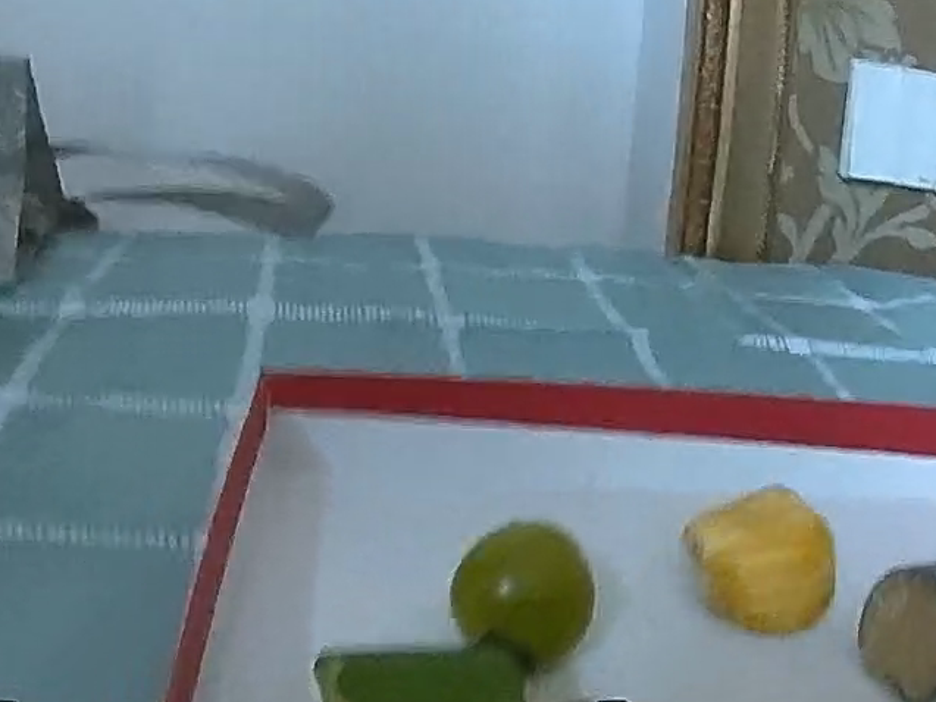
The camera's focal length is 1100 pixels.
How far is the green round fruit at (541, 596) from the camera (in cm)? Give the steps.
Actual size ≈ 3.5 cm
Edge pixels: (461, 561), (590, 618)
Size in pixels = √((590 - 461)² + (618 - 561)²) = 141 px
Depth = focal length · actual size / size in pixels = 1100 · 3.5 / 141 = 27.3 cm
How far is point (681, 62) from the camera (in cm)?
70.6
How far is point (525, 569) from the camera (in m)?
0.26
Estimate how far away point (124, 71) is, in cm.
78.6
